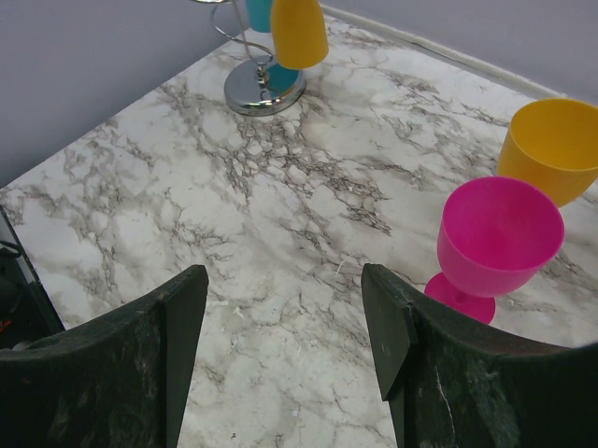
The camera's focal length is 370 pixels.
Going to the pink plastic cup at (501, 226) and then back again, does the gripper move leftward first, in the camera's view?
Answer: no
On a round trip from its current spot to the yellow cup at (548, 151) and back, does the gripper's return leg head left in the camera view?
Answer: yes
